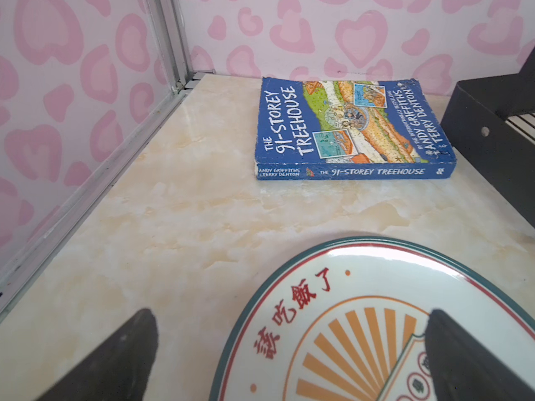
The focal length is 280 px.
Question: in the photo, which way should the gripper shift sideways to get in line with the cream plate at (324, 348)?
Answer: right

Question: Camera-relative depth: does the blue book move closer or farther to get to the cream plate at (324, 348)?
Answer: closer

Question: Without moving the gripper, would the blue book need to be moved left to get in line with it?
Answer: yep

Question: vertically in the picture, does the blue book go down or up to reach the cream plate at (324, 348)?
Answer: down

